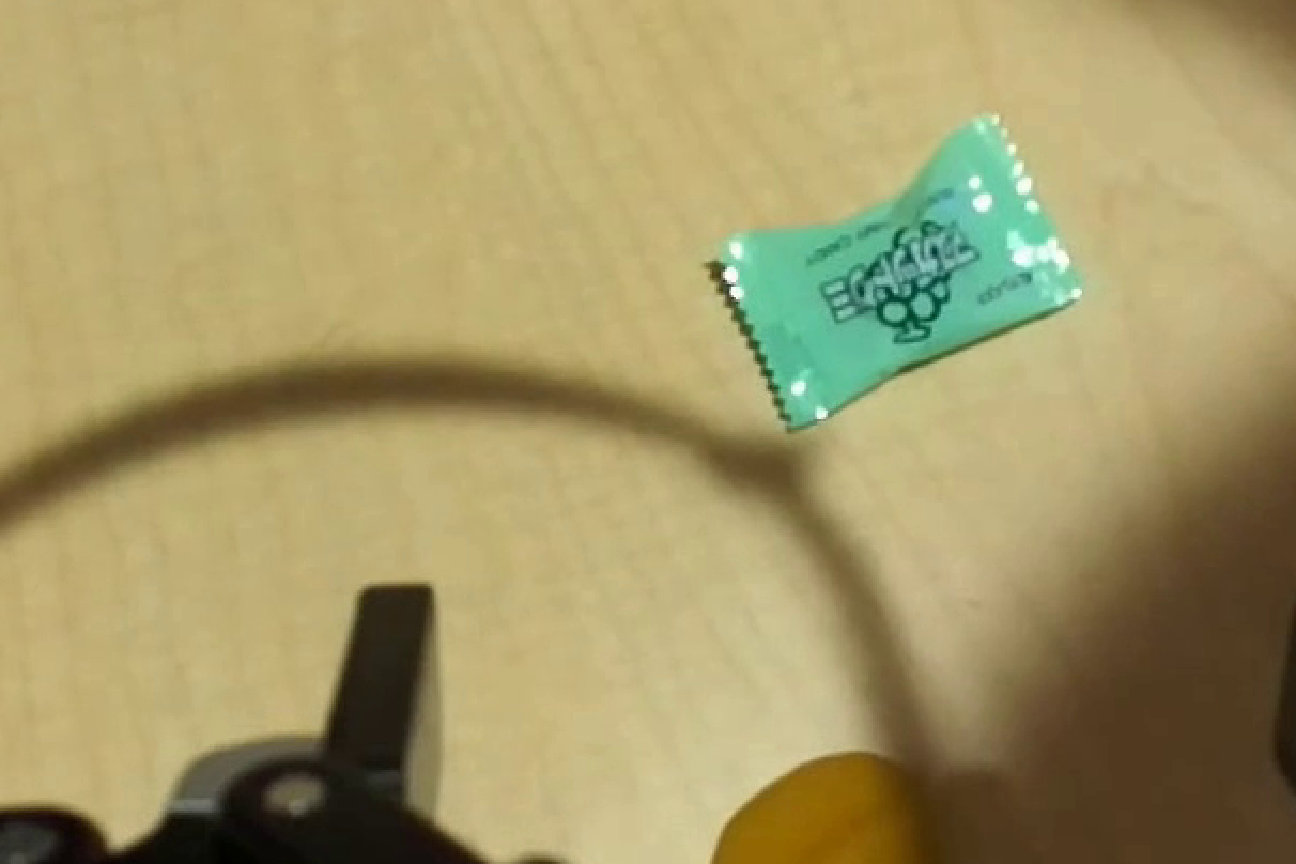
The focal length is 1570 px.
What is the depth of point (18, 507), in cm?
28.5
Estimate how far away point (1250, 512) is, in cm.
26.4
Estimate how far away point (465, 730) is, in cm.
26.4
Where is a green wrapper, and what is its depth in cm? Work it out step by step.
Pixel: (897, 285)
Edge pixels: (749, 339), (1039, 203)
Span in pixels = sqrt((1039 - 749)^2 + (339 - 203)^2) = 320 px
True span ≈ 5.7 cm
Distance = focal length * true span / span in pixels = 1570 * 5.7 / 320 = 28.0 cm
